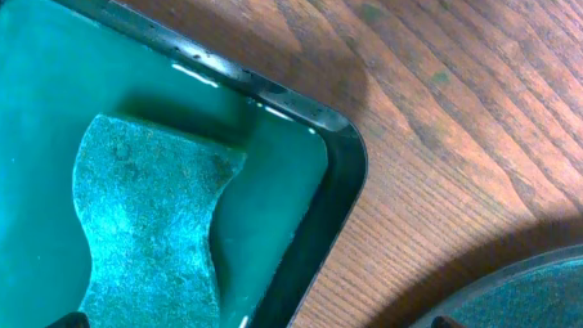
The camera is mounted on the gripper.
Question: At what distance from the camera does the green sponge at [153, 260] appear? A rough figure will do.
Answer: 18 cm

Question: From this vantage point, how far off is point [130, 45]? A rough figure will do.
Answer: 19 cm

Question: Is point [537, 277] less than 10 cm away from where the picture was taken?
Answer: no

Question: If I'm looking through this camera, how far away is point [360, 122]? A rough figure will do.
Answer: 22 cm

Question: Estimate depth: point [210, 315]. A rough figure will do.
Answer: 19 cm

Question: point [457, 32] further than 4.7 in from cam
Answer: yes

